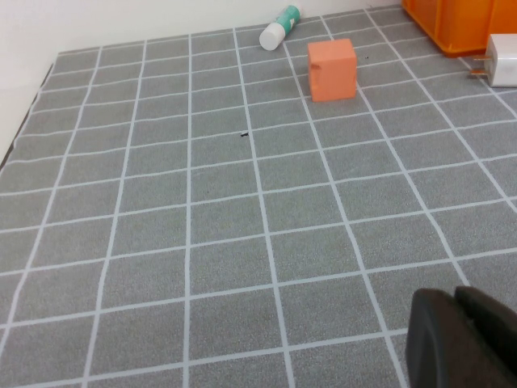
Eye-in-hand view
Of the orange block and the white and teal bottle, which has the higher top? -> the orange block
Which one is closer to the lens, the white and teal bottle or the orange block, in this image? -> the orange block
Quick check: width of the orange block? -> approx. 4.0 centimeters
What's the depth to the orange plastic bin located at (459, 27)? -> approx. 44.4 centimeters
